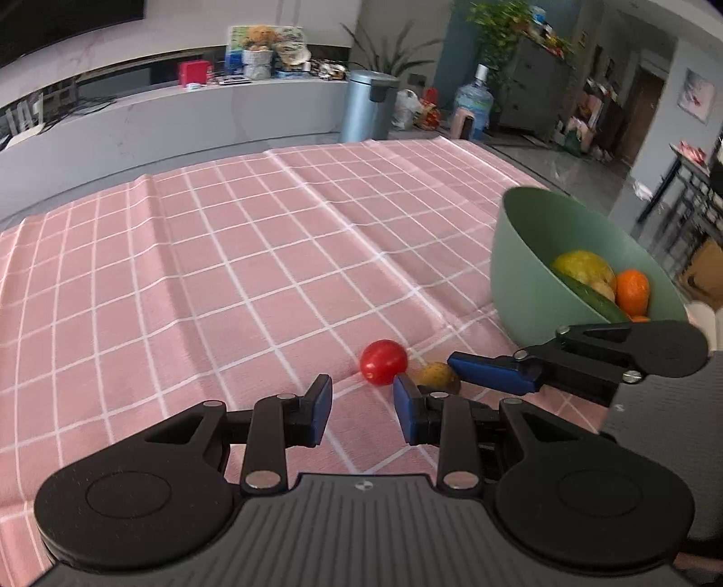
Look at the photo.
**Question:** Answer this for the image: the brown fruit at (437, 377) closer to the camera than the point at (428, 297)? True or false?
**Answer:** true

**Question:** which one is more distant the tomato at (383, 362) or the point at (465, 272)
**Answer:** the point at (465, 272)

**Question:** is the point at (238, 77) closer than 200cm to the camera
True or false?
**Answer:** true

**Question:** in the picture how much farther away the point at (174, 146) is than the point at (430, 146)
**Answer:** roughly 68.0cm

**Question:** Is the point at (221, 151) less than 60cm from the camera? True or false?
**Answer:** false

**Question:** i need the depth for the point at (244, 304)
**Answer:** roughly 22.1cm

